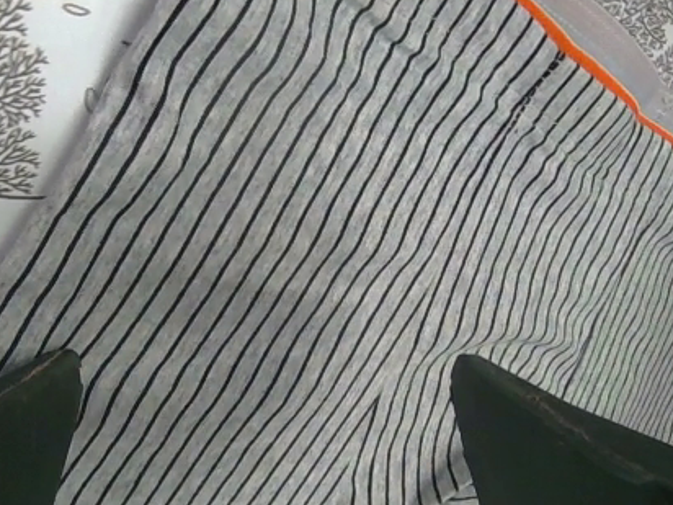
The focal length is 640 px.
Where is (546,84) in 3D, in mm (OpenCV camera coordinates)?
(59, -47, 190)

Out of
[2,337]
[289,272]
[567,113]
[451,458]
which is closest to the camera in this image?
[2,337]

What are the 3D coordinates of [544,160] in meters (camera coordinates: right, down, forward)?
(0.062, -0.027, 0.203)

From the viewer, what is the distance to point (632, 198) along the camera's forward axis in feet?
0.755

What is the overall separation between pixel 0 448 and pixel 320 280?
0.303 feet

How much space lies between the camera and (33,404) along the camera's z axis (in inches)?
4.59

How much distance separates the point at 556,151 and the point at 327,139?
79 mm

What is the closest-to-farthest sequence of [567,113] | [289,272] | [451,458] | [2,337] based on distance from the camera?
[2,337] < [289,272] < [567,113] < [451,458]

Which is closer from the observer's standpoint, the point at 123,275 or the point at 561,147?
the point at 123,275

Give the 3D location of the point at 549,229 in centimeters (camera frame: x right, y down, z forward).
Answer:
(6.8, -0.7, 21.4)

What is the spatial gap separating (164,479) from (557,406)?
0.105 meters

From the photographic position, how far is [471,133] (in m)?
0.185

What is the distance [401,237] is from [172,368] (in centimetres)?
7.3

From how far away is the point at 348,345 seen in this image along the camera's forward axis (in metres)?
0.185

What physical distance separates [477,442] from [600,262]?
121mm

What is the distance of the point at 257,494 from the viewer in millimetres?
183

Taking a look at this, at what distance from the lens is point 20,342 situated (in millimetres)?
135

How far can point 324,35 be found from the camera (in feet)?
0.509

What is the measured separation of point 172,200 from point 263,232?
26 mm

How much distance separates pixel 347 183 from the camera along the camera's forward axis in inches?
6.66

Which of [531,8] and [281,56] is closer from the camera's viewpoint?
[281,56]

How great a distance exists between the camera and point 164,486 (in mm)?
165

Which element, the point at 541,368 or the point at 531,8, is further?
the point at 541,368
